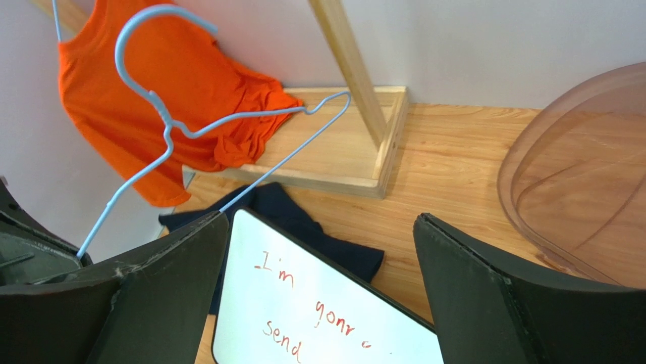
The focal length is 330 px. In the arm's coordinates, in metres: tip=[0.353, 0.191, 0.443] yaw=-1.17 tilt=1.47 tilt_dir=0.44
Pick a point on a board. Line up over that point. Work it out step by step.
Board: at (304, 315)
Spot straight below the gripper: (402, 313)
Gap right in the image ~ -0.132 m
Gap up in the image ~ 0.017 m
Image right, in the arm's axes = (cos(yaw), sin(yaw)) = (cos(-1.17), sin(-1.17)) = (0.390, -0.921)
Image up, in the arm's axes = (-sin(yaw), cos(yaw)) = (0.921, 0.390)
Move = gap right * image right + gap up * image up = -0.132 * (0.390, -0.921) + 0.017 * (0.921, 0.390) = (-0.036, 0.128) m
Target = tip + move = (0.353, 0.191) + (-0.036, 0.128) = (0.317, 0.319) m
Length of the move = sqrt((-0.036)**2 + 0.128**2) = 0.133 m
Lined up already (within 0.02 m)? 0.133 >= 0.02, so no
